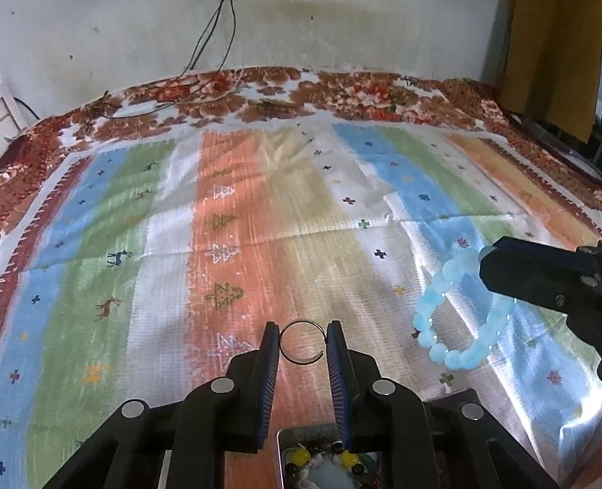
Out of the spot at pixel column 504, row 232 and the spot at pixel column 481, row 392, the one further from the camera is the spot at pixel column 504, row 232.
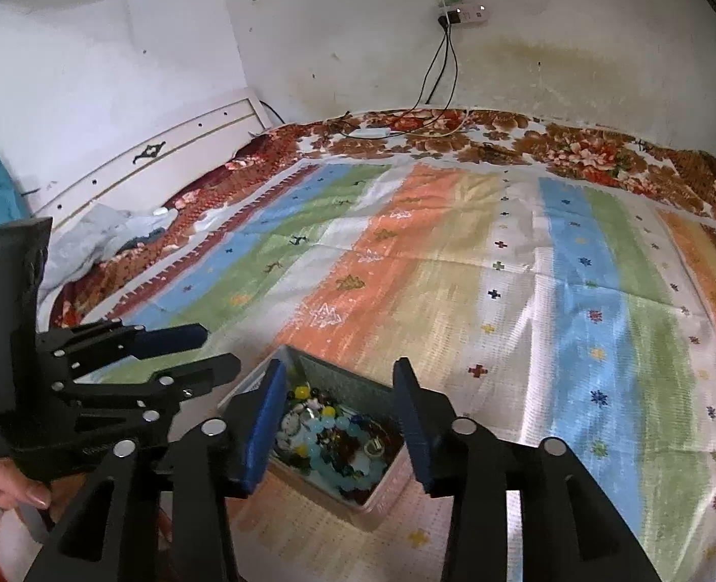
Out of the spot at pixel column 408, row 554 and the spot at pixel column 268, row 418, the one further from the camera is the spot at pixel column 408, row 554.
